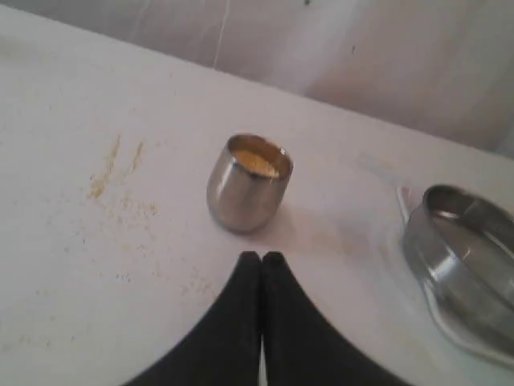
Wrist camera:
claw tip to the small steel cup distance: 22.9 cm
